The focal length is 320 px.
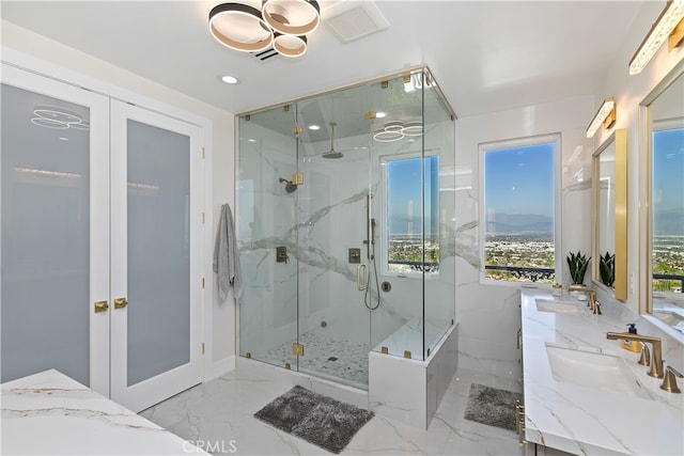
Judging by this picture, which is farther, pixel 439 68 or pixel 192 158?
pixel 192 158

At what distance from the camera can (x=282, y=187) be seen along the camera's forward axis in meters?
3.28

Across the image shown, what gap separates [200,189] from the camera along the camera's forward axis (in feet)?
9.82

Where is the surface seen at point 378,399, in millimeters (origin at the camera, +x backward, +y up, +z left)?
(-2473, -1327, -284)

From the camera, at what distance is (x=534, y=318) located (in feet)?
7.07

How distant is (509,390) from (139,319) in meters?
3.17

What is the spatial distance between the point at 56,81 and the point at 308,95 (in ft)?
5.81

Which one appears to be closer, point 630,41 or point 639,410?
point 639,410

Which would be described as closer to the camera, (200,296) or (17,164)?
(17,164)

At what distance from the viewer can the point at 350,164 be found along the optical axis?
3.00m

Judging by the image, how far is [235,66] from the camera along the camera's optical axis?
2.37 m

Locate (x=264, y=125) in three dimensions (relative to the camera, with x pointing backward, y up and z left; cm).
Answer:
(-331, 106, 80)

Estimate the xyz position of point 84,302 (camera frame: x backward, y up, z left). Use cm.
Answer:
(-222, -52, 178)

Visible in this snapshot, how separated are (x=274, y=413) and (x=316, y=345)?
2.58 ft

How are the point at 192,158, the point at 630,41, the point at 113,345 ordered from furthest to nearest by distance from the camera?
the point at 192,158, the point at 113,345, the point at 630,41

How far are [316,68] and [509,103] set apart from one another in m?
1.85

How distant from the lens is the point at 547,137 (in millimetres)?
3027

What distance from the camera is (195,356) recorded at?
2.95 metres

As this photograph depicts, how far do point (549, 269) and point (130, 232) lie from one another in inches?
145

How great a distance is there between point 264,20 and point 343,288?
2.27 m

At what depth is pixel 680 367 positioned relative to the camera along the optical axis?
4.34ft

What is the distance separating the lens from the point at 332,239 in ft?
10.2

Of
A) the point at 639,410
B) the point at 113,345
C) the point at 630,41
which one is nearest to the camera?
the point at 639,410
